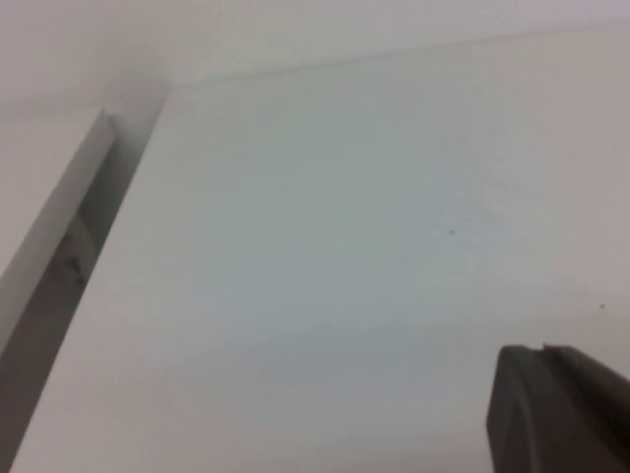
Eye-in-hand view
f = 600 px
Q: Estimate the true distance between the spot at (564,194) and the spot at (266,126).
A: 0.253 m
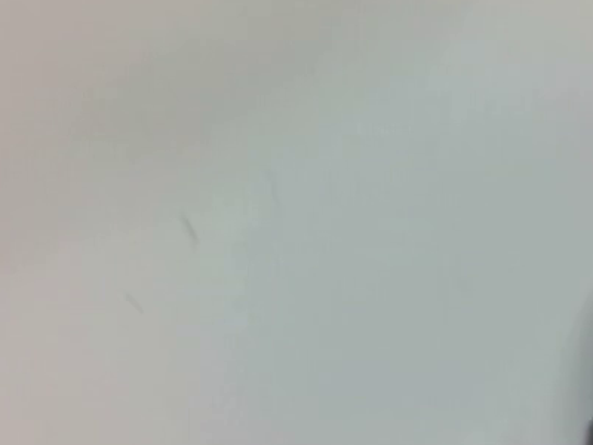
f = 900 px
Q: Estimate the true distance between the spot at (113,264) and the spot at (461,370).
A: 0.119 m
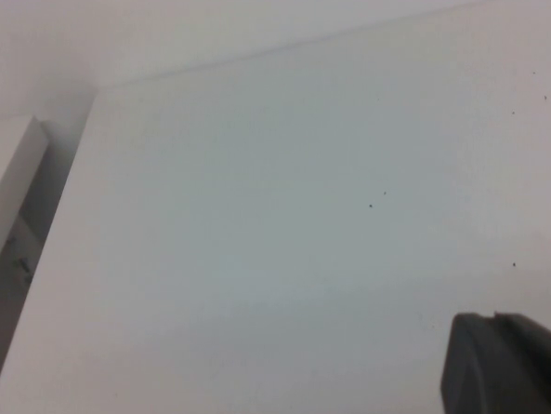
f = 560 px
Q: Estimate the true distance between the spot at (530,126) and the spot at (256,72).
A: 0.269 m
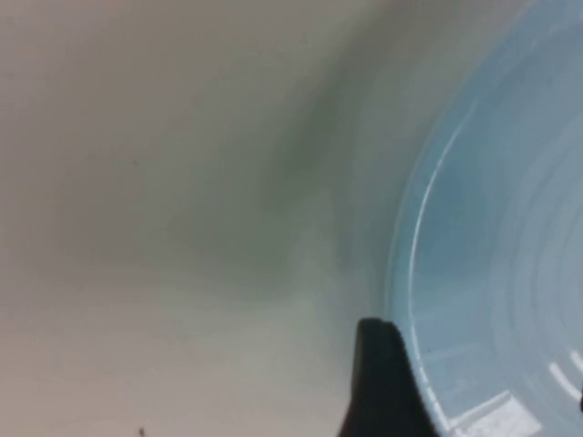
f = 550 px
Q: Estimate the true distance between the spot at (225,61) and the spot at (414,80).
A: 0.049 m
